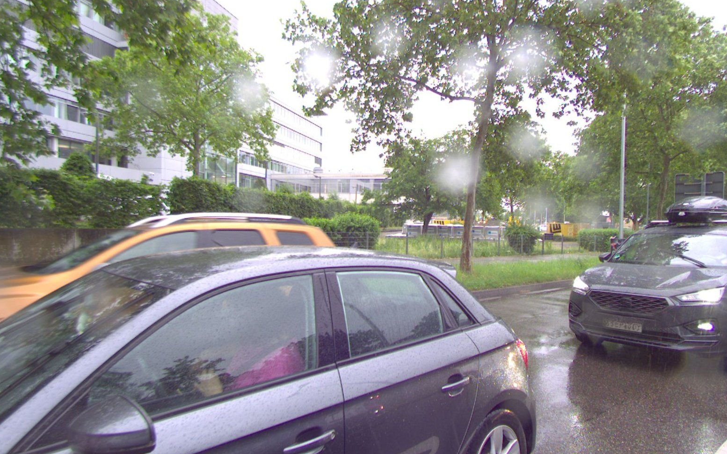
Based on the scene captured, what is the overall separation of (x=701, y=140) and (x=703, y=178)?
5.86m

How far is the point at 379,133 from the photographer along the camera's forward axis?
1505cm

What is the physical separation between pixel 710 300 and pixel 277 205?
21324 millimetres

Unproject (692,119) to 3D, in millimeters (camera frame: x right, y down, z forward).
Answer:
(15606, -4878, 21488)

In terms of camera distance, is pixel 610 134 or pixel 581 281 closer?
pixel 581 281

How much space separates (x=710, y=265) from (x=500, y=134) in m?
10.3

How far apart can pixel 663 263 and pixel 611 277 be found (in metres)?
0.87

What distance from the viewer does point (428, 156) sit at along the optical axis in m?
33.0

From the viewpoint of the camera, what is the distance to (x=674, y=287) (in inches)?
196

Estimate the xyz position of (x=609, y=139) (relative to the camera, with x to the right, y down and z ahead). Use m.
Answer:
(12.59, -4.31, 23.31)

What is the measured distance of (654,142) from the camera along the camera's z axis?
24.8 meters

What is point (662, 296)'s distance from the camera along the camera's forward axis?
5.00 metres

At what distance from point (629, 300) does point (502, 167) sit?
36.2ft

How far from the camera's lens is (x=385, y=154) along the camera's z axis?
1504 cm

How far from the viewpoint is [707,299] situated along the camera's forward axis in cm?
485

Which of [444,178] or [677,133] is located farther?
[444,178]

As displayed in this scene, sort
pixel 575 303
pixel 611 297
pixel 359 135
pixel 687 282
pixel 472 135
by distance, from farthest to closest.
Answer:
pixel 472 135 > pixel 359 135 > pixel 575 303 > pixel 611 297 > pixel 687 282

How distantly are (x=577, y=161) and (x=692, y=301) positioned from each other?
22.8 metres

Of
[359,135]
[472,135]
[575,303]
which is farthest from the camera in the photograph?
[472,135]

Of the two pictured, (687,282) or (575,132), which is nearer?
(687,282)

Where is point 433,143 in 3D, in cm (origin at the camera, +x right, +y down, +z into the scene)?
(546, -624, 3575)

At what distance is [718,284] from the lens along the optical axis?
492cm

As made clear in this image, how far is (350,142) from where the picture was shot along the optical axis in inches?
561
